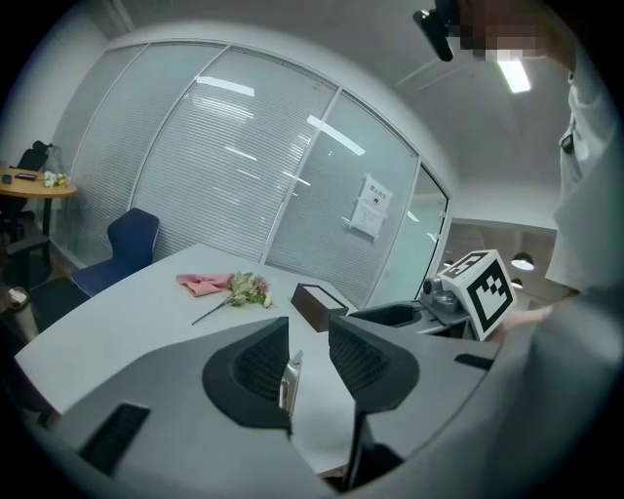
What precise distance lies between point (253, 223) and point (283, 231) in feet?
0.679

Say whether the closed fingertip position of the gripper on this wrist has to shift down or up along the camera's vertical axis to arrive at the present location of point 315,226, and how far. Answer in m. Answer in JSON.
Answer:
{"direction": "up", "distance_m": 0.215}

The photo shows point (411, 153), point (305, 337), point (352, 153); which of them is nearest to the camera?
point (305, 337)

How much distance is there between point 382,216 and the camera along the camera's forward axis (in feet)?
4.151

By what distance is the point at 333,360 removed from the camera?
0.104 metres

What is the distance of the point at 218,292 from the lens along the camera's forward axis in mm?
463

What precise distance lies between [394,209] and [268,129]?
4.185 feet

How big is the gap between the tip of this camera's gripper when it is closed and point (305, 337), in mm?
396

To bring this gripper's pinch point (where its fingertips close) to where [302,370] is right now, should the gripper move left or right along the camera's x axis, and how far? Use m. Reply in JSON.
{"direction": "left", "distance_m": 0.031}

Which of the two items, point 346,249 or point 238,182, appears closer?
point 238,182

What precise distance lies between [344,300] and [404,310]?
2.540 ft

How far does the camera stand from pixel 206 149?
0.747 meters

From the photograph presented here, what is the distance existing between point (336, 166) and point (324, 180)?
167 millimetres

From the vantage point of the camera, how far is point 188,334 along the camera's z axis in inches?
9.75

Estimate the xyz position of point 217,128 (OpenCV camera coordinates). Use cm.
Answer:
(-64.1, -82.1, 73.5)

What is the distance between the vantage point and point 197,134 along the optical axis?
2.297 ft

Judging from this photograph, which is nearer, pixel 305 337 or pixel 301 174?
pixel 305 337

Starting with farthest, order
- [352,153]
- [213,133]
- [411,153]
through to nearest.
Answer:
[411,153] → [352,153] → [213,133]

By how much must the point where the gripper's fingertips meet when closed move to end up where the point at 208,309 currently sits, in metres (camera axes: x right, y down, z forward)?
(-0.312, 0.126, 0.251)

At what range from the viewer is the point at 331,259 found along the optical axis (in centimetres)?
117.9

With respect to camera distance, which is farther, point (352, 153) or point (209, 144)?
point (352, 153)

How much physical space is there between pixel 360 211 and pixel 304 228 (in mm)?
499

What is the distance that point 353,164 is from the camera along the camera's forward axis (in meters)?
1.087

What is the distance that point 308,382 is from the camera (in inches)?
10.39

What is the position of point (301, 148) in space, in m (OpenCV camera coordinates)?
(-0.074, -0.719, 0.942)

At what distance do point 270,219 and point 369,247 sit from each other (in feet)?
2.856

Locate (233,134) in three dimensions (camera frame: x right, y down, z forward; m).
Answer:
(-0.531, -0.769, 0.782)
